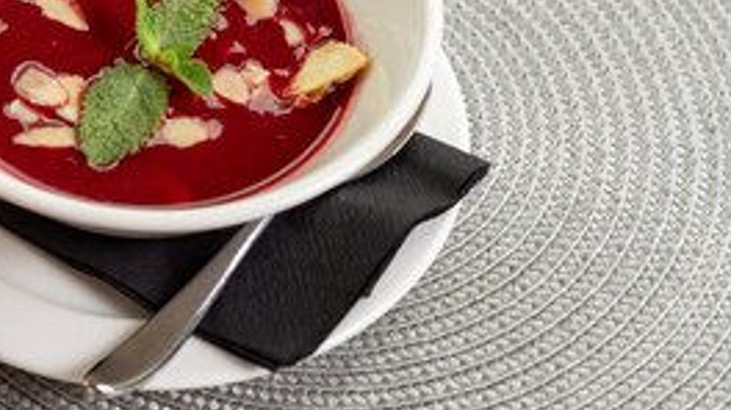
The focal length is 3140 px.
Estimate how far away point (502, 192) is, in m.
0.822
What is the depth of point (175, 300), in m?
0.772
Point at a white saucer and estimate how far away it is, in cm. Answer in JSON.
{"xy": [40, 286], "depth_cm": 78.7}
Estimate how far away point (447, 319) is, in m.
0.797
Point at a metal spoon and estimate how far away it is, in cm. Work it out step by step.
Pixel: (197, 300)
Opposite edges: (92, 389), (427, 98)
Span in the image = √((427 − 92)² + (389 − 98)²) = 444 px
Actual span ≈ 10.9 cm
Depth = focal length × actual span / span in the image = 3140 × 10.9 / 444 = 77.1 cm
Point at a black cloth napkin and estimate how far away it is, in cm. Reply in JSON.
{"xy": [156, 270], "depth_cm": 77.8}
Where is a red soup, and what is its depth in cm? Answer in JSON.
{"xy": [142, 54], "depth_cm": 79.1}
